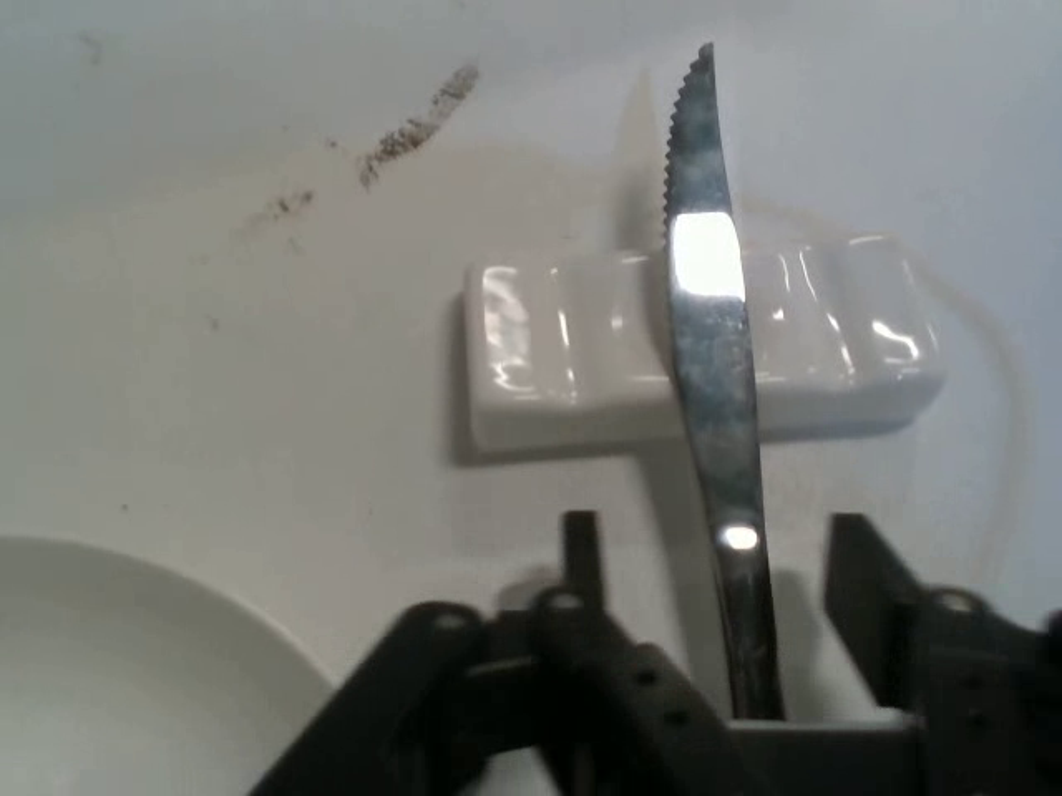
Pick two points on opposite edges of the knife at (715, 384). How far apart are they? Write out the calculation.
Physical span ≈ 1.6 cm
Edge pixels: (678, 388), (754, 380)
Span in the image = √((754 - 678)² + (388 - 380)²) = 76 px
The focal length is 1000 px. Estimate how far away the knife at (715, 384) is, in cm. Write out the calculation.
Distance = focal length · physical span / span in the image = 1000 · 1.6 / 76 = 21.1 cm
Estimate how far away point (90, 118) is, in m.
0.259
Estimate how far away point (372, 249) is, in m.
0.248
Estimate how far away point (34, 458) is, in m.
0.223
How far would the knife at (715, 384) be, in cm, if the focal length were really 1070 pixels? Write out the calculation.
Distance = focal length · physical span / span in the image = 1070 · 1.6 / 76 = 22.5 cm
